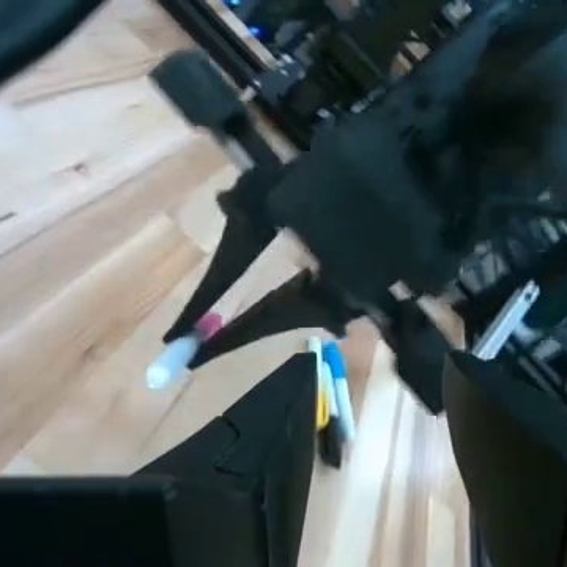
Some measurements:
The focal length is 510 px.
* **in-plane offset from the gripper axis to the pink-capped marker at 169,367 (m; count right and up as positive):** (-0.082, -0.050)
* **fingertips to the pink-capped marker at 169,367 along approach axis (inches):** 3.7
